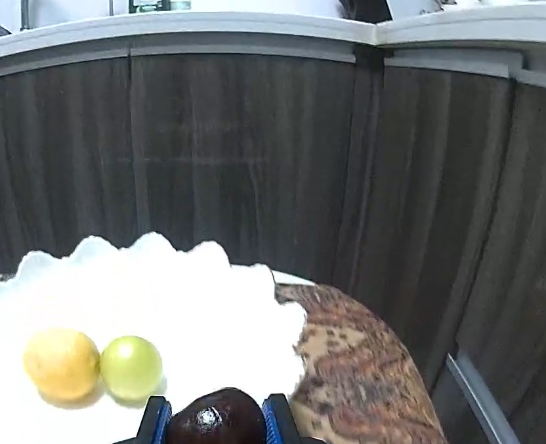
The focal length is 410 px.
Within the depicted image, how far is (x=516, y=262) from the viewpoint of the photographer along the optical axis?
0.348m

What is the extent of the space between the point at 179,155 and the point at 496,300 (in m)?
0.563

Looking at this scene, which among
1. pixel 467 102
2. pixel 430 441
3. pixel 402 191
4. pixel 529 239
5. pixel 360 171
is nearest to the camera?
pixel 430 441

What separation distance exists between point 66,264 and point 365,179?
574mm

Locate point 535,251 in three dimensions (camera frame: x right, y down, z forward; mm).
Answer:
(247, 14, 321)

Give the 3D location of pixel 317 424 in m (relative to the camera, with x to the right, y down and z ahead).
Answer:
(0.035, 0.143, 0.264)

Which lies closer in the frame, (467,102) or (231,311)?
(231,311)

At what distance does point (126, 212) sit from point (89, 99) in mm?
231

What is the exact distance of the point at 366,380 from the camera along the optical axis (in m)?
0.311

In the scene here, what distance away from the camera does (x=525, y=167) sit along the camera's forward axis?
33.7 cm

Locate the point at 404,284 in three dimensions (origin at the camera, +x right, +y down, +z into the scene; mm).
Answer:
(203, 88, 594)

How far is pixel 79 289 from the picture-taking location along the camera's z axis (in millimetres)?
350

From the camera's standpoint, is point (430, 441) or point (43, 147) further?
point (43, 147)

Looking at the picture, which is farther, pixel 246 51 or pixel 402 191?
pixel 246 51

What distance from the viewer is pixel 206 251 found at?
1.204 feet

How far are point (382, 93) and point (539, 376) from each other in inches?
20.95

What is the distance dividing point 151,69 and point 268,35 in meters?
0.209

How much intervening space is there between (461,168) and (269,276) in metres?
0.283

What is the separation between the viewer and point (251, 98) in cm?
69.7

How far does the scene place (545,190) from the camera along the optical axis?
0.310m

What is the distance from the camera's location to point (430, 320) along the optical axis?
505 mm

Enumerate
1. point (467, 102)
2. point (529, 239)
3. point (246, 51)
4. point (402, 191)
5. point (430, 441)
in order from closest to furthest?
point (430, 441) < point (529, 239) < point (467, 102) < point (402, 191) < point (246, 51)

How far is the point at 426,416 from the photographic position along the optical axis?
27.8cm
